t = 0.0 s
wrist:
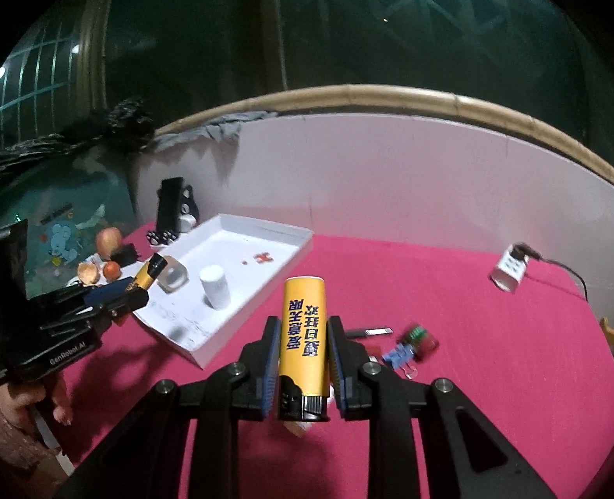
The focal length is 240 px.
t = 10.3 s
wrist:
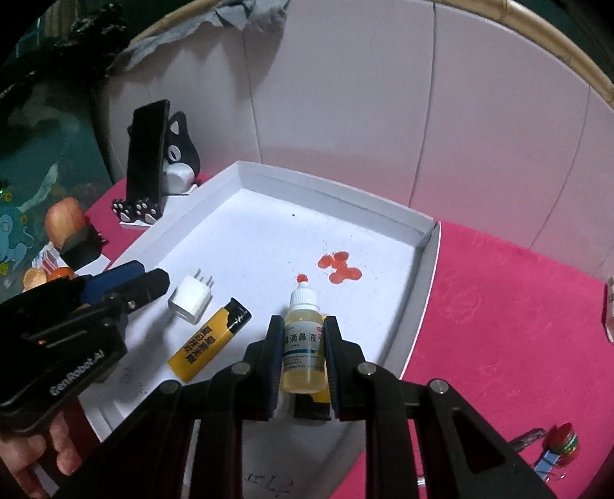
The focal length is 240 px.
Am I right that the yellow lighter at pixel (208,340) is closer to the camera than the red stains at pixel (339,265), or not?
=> yes
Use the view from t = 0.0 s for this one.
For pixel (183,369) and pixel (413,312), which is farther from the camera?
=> pixel (413,312)
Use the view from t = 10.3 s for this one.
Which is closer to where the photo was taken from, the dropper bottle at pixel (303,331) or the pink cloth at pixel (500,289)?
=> the dropper bottle
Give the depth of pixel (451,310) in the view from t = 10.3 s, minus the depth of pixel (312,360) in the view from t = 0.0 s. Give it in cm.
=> 7.8 cm
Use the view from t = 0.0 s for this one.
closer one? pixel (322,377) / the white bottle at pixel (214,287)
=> pixel (322,377)
